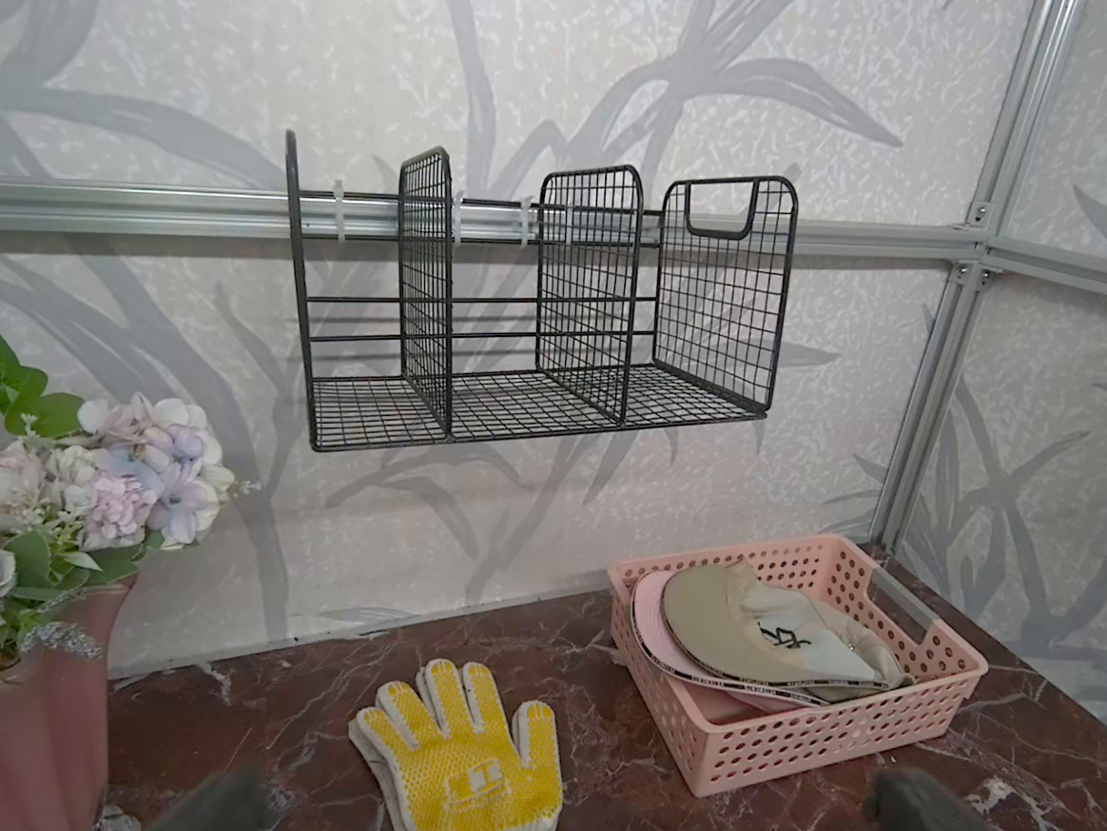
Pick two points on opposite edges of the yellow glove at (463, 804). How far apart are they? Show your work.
Real size ≈ 12.5 cm
Opposite edges: (406, 829), (558, 764)
Apparent size = √((558 - 406)² + (829 - 764)²) = 165 px
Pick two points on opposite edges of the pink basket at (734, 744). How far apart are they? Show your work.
Real size ≈ 22.7 cm
Opposite edges: (774, 543), (829, 762)
Apparent size = √((829 - 774)² + (762 - 543)²) = 226 px
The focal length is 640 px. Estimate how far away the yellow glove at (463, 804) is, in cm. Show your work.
Distance = focal length × real size / apparent size = 640 × 12.5 / 165 = 48.5 cm
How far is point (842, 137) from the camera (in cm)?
68.1
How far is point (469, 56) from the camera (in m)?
0.525
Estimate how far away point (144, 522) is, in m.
0.354
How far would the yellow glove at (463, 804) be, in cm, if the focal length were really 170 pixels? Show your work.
Distance = focal length × real size / apparent size = 170 × 12.5 / 165 = 12.9 cm
